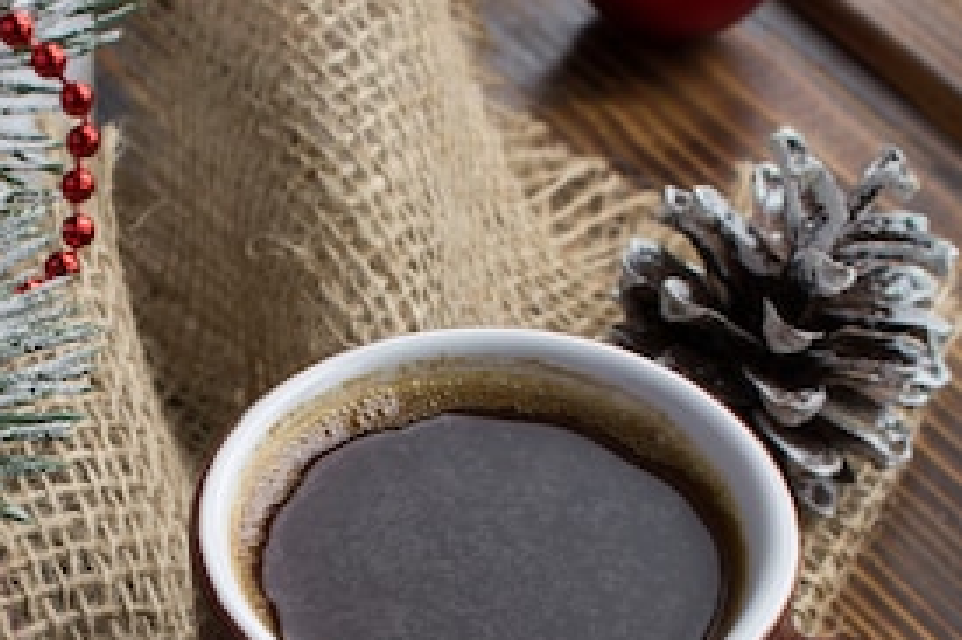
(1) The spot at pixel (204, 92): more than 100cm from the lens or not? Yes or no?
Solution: No.
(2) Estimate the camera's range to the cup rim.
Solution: Depth: 55.7cm.
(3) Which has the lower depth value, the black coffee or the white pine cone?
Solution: I'd say the black coffee.
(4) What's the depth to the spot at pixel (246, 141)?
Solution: I'd estimate 65.3cm.
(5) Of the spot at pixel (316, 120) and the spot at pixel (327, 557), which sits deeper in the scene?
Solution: The spot at pixel (316, 120) is further away.
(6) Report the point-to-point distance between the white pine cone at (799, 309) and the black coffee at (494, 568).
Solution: Close to 10.9cm.
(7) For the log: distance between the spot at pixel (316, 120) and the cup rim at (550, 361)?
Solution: Roughly 10.4cm.
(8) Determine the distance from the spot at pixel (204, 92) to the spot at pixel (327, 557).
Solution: That's roughly 15.3cm.
